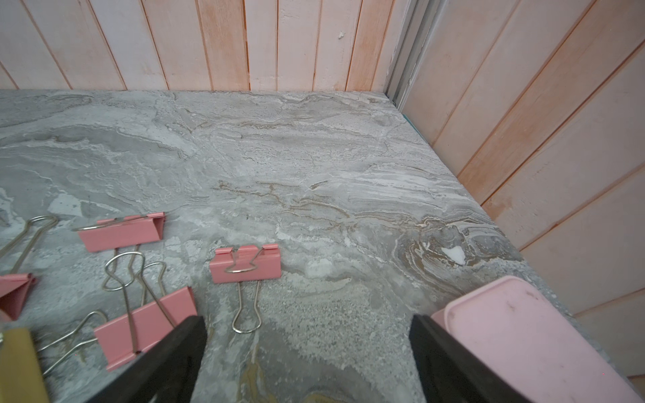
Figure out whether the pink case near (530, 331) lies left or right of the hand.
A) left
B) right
B

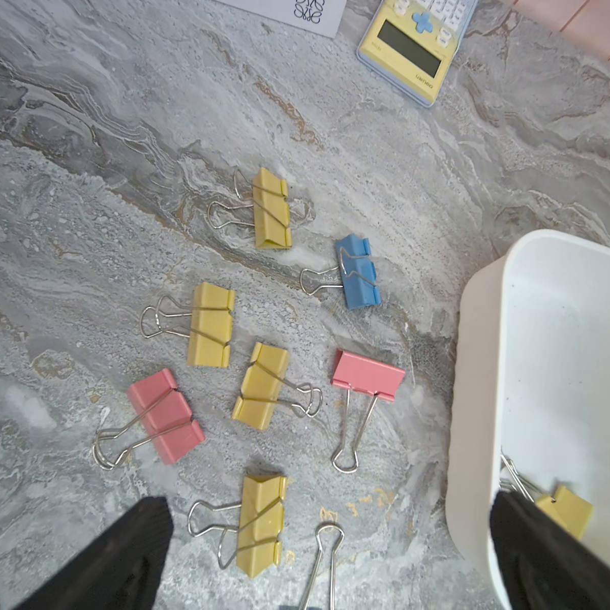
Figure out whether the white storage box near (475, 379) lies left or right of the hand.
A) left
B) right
B

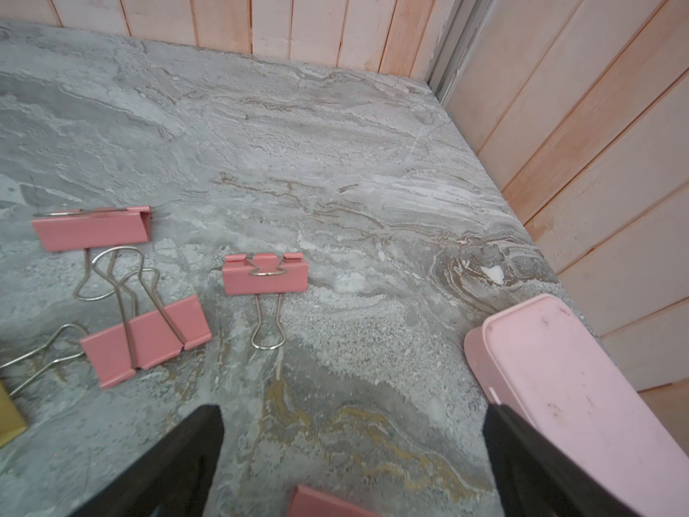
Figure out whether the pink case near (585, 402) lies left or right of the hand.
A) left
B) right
B

